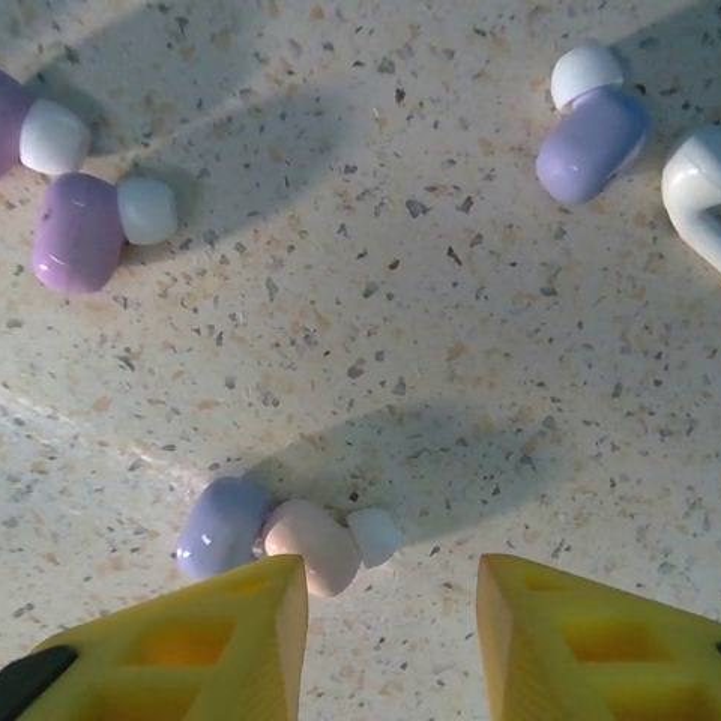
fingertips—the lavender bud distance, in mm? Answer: 39
